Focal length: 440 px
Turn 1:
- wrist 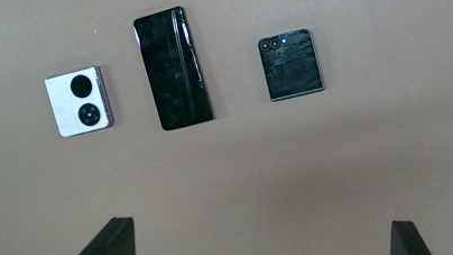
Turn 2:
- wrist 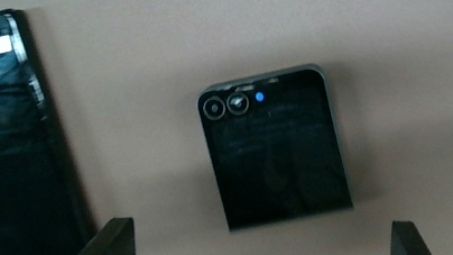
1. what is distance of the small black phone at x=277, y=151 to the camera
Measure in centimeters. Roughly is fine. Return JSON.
{"value_cm": 23}
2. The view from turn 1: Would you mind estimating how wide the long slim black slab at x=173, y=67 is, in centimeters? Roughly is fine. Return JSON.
{"value_cm": 7}
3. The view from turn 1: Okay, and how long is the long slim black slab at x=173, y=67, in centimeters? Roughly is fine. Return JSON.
{"value_cm": 16}
